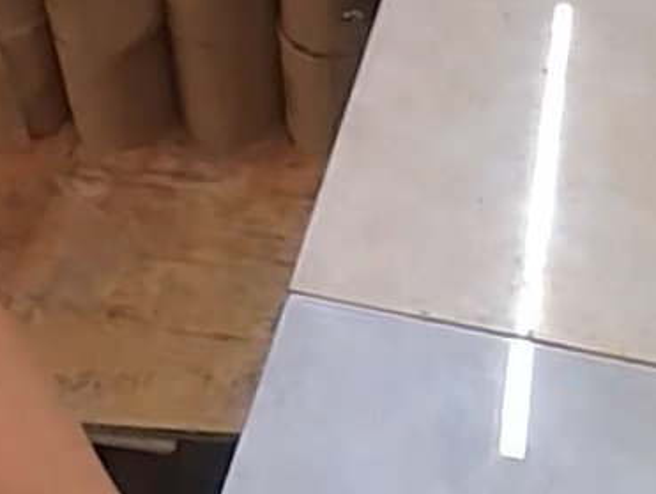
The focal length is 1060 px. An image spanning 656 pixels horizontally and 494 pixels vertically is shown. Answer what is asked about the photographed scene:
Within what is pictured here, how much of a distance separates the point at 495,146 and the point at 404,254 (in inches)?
2.99

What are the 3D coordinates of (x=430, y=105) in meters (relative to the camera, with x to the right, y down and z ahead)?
(0.050, -0.070, 0.514)

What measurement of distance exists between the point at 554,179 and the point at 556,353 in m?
0.085

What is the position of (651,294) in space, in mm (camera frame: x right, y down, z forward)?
(134, 19, 442)

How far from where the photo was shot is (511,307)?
436 mm

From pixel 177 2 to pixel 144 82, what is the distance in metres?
0.075

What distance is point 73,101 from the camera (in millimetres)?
825

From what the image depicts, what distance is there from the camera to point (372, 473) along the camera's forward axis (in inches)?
15.48

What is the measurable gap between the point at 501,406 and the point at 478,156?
5.04 inches

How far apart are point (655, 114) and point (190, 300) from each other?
0.371m

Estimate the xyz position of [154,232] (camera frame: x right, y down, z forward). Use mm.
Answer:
(-129, -12, 792)

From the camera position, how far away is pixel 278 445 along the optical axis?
40.1cm

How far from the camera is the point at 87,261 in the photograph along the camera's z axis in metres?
0.784

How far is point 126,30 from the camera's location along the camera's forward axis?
0.728 meters

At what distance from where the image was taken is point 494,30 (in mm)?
553

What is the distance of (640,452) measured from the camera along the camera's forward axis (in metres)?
0.401

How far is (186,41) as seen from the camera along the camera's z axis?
77.5cm

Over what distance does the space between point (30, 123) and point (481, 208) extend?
0.499 meters
